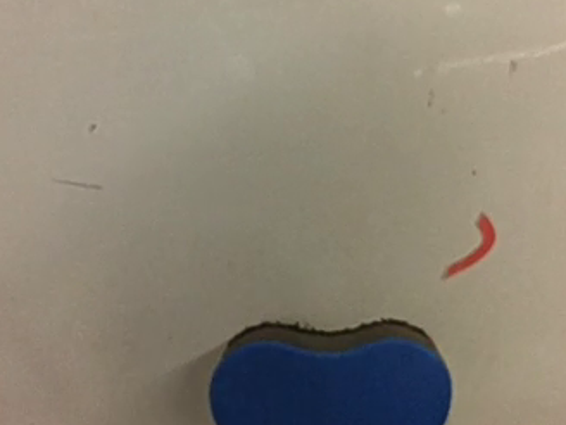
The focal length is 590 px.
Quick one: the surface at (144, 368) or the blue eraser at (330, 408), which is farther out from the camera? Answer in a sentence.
The surface at (144, 368) is deeper.
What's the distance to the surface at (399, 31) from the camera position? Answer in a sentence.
It's about 8.5 centimetres away.
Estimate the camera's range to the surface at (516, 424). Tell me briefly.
Somewhere near 11.0 centimetres.
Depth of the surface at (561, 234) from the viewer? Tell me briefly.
9.5 centimetres or so.
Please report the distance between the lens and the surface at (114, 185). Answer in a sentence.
The camera is 9.9 centimetres from the surface at (114, 185).
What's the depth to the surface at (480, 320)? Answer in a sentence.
The depth is 10.2 centimetres.
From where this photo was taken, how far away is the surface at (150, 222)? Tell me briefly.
Somewhere near 10.1 centimetres.
